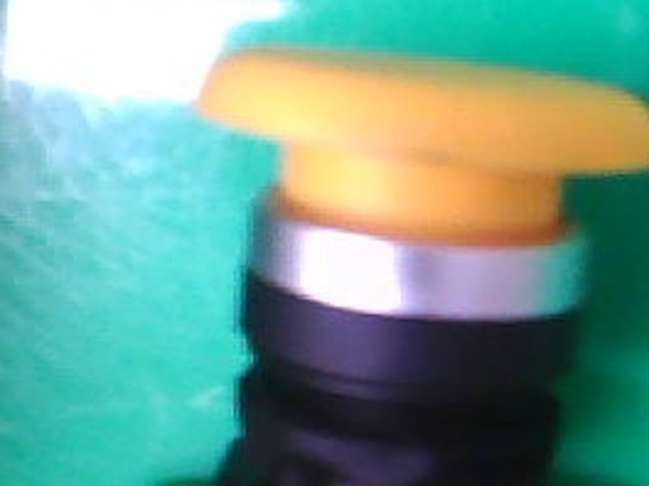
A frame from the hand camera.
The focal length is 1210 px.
### Can you tell how far the spot at pixel <515, 396> is from the camera? Measure in mm. Roughly is fine.
97 millimeters

### At what distance from the camera does the spot at pixel <141, 278> appear? Measure in mm. Roughly is fine.
125 millimeters

### How far from the camera would you say the spot at pixel <266, 222> is? Measure in mm. Roughly is fine.
97 millimeters

### How far from the camera would you say the spot at pixel <55, 231> is? Measure in mm. Roughly is fine.
125 millimeters

### Guess how far the spot at pixel <404, 170> is from the lens. Measure in mm. Roughly is fine.
92 millimeters

### Estimate depth: the spot at pixel <146, 460>. Measure in mm. Roughly is fine.
128 millimeters

### Find the distance between the spot at pixel <124, 403> and the camera. Measure in mm. Roughly is fine.
127 millimeters

